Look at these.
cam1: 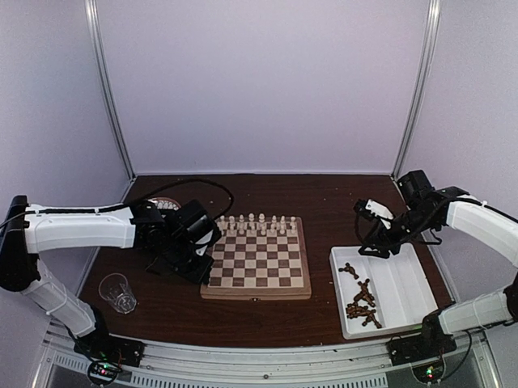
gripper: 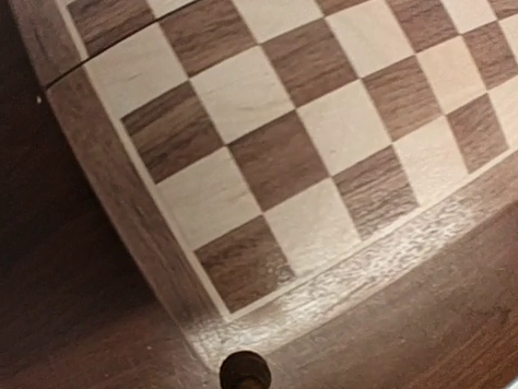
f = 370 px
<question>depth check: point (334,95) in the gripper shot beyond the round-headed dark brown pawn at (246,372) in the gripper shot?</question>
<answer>Yes.</answer>
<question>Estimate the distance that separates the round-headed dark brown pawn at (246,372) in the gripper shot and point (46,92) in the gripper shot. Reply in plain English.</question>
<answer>Measured in 3D, the distance from the round-headed dark brown pawn at (246,372) in the gripper shot to point (46,92) in the gripper shot is 131 mm.</answer>
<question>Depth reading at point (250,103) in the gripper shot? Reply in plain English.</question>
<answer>Point (250,103) in the gripper shot appears at a camera distance of 139 mm.</answer>
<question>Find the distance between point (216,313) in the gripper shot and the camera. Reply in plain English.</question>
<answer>By my estimate, point (216,313) in the gripper shot is 142 mm from the camera.</answer>
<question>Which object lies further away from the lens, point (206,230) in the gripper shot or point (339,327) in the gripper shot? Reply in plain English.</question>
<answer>Of point (206,230) in the gripper shot and point (339,327) in the gripper shot, the more remote from the camera is point (339,327) in the gripper shot.</answer>
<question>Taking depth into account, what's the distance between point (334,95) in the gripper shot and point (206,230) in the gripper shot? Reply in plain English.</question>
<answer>The 3D distance between point (334,95) in the gripper shot and point (206,230) in the gripper shot comes to 73 mm.</answer>
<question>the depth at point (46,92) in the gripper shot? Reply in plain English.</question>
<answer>Along the camera's viewing axis, point (46,92) in the gripper shot is 130 mm out.</answer>
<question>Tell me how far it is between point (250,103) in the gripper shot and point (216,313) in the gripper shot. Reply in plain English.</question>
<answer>The real-world distance between point (250,103) in the gripper shot and point (216,313) in the gripper shot is approximately 84 mm.</answer>
